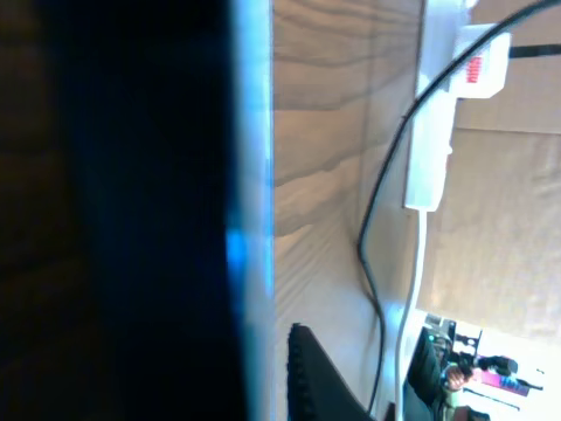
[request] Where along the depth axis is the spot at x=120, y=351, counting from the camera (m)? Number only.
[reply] 0.076
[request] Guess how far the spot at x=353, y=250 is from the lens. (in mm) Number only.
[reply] 228
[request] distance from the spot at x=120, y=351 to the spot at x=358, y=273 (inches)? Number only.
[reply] 7.5
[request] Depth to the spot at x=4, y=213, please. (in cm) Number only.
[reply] 5.4
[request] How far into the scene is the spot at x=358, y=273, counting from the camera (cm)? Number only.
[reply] 24.7
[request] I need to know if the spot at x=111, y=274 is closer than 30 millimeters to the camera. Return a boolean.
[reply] false
